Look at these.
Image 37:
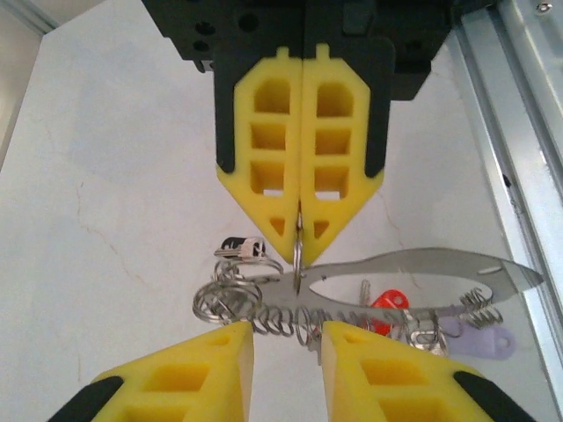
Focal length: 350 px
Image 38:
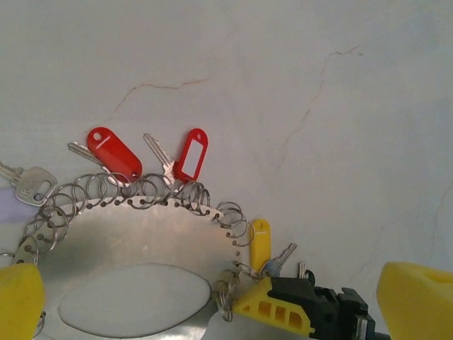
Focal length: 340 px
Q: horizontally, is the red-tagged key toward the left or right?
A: left
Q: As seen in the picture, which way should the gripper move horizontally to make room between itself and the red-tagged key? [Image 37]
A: left
